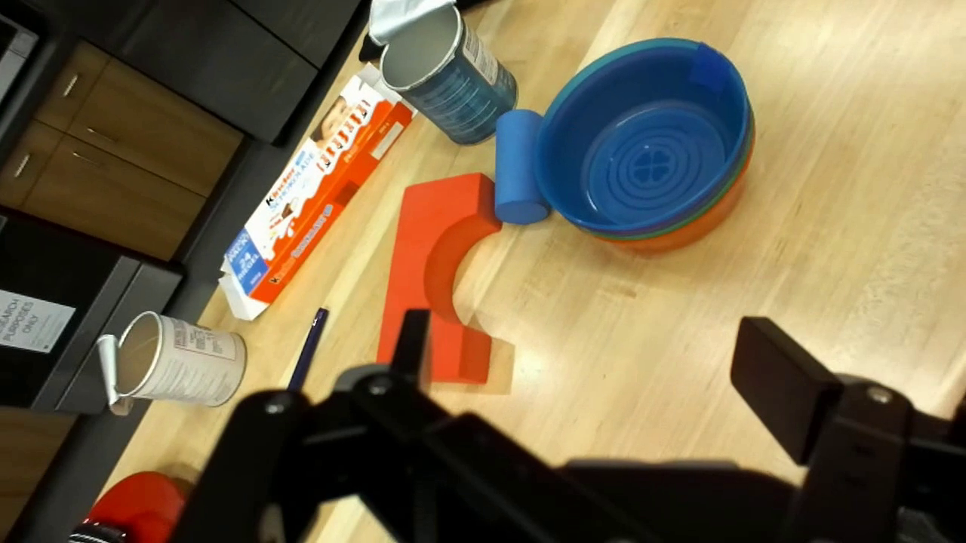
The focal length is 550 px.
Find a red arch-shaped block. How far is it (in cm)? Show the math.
Position in the image: (414, 248)
Edge pixels: (431, 378), (450, 177)
Apparent size = sqrt((450 - 431)^2 + (378 - 177)^2) = 202 px
Physical size ≈ 15.8 cm
Distance = focal length * physical size / apparent size = 550 * 15.8 / 202 = 43.0 cm
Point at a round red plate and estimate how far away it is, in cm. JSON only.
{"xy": [136, 502], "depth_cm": 57.3}
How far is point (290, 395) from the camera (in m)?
0.108
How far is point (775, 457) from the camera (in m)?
0.286
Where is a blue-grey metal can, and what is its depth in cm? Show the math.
Position in the image: (469, 93)
Edge pixels: (399, 95), (476, 34)
Apparent size = sqrt((476 - 399)^2 + (95 - 34)^2) = 98 px
Physical size ≈ 7.2 cm
Distance = focal length * physical size / apparent size = 550 * 7.2 / 98 = 40.4 cm
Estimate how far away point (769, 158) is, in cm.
33.5
